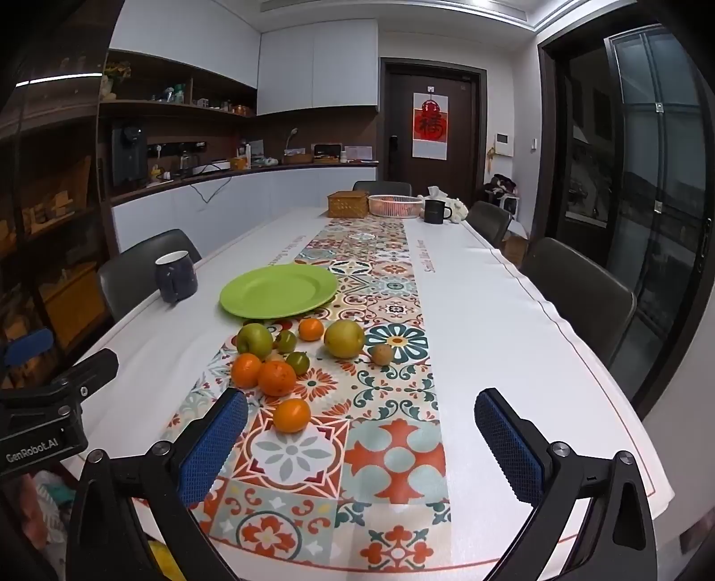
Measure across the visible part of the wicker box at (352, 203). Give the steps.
Real size ≈ 16.6 cm
Edges: (328, 204), (367, 203)
Size in the image = √((367 − 328)² + (204 − 203)²) = 39 px
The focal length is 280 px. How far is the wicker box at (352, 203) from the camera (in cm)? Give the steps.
Distance from the camera = focal length × real size ÷ size in the image = 280 × 16.6 ÷ 39 = 119.2 cm
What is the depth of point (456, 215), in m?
1.11
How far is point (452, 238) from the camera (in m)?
0.89
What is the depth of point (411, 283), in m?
0.55
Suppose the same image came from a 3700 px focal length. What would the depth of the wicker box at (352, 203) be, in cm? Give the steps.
Distance from the camera = focal length × real size ÷ size in the image = 3700 × 16.6 ÷ 39 = 1574.9 cm
